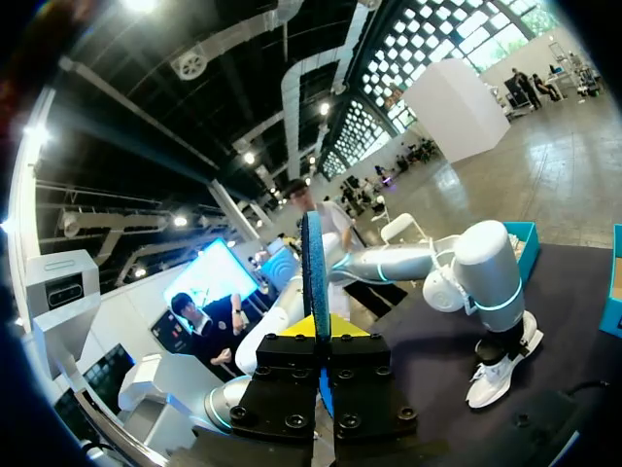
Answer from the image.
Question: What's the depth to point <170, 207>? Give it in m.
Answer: 4.42 m

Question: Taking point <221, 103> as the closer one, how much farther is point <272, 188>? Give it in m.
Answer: 3.91 m

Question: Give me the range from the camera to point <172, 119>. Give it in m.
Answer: 2.72 m

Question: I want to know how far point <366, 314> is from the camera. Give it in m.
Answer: 2.60 m

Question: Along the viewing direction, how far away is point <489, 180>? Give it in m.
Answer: 2.80 m

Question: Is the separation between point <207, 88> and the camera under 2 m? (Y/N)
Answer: N

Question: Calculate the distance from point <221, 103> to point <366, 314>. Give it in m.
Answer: 4.96 m

